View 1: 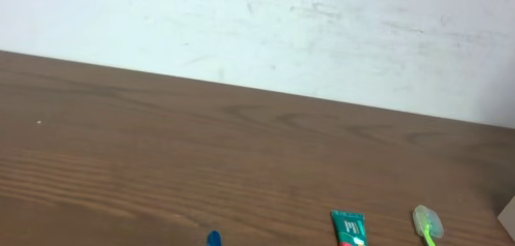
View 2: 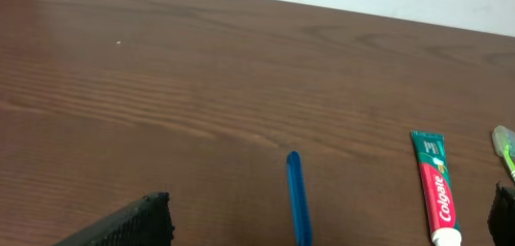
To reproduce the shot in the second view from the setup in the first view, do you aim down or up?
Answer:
Down.
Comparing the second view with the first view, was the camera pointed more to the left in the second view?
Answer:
Yes.
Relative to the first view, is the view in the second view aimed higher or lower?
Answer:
Lower.
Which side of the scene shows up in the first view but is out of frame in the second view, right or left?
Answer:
Right.
